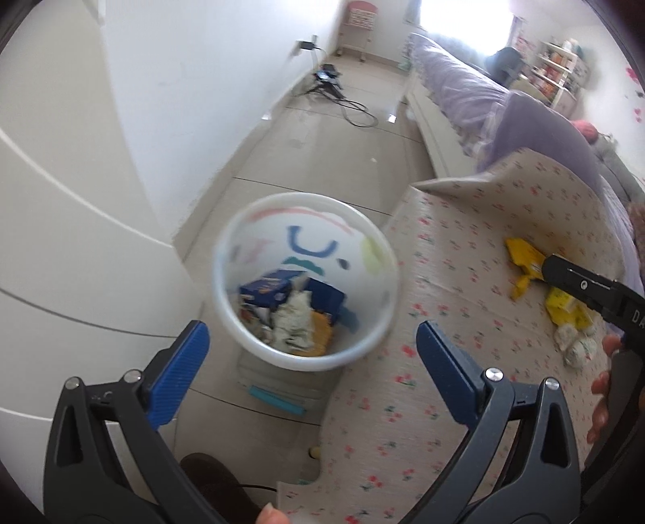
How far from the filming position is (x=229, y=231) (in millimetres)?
233

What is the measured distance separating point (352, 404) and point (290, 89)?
4.077 ft

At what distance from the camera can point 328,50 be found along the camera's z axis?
1.619 m

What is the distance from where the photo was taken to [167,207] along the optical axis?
1.439 feet

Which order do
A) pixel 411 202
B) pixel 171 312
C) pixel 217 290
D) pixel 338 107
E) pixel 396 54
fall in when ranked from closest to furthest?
1. pixel 217 290
2. pixel 411 202
3. pixel 171 312
4. pixel 338 107
5. pixel 396 54

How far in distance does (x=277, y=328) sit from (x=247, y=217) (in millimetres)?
132

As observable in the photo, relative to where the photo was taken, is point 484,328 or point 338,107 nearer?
point 484,328

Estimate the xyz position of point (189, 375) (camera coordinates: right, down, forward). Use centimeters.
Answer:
(-4.8, 4.8, 8.0)

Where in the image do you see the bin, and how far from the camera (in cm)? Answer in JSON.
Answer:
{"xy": [306, 282], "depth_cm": 33.3}

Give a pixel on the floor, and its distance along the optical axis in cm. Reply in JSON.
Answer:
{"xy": [322, 152], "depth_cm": 86.0}

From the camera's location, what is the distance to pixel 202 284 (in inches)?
20.39

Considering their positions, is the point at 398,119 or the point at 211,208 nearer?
the point at 211,208

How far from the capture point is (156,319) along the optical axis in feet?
0.972

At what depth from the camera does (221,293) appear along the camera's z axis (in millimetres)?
201

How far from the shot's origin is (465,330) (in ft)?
0.666

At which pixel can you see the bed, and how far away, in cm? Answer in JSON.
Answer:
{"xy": [483, 250], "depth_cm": 26.6}

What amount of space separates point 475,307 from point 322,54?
2005 millimetres

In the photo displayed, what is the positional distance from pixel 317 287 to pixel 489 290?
0.738 ft

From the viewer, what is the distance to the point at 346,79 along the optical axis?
147.8 centimetres

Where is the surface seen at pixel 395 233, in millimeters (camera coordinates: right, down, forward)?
(111, -27, 317)
